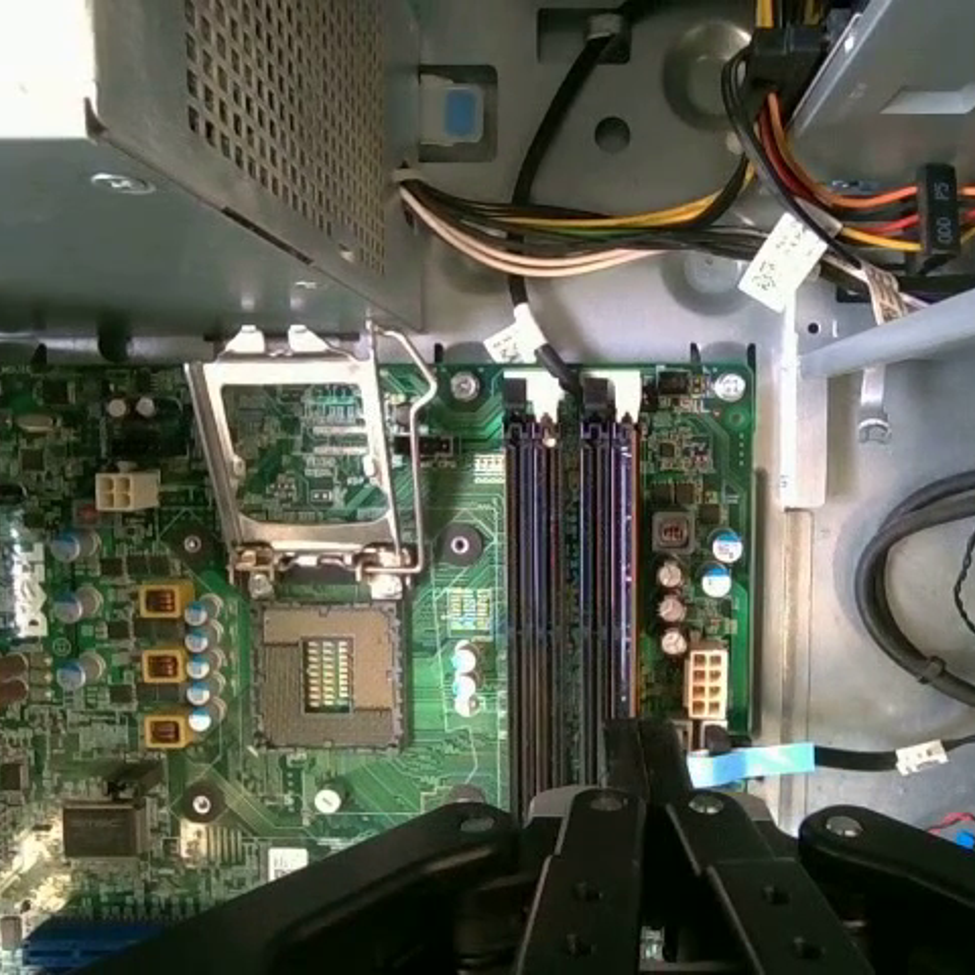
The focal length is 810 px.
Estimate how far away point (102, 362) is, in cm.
22.7
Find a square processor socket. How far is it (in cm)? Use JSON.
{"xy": [328, 659], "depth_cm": 22.5}
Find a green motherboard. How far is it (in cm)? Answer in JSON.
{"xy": [165, 736], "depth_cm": 22.0}
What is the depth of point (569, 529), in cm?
22.0
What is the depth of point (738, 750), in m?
0.209
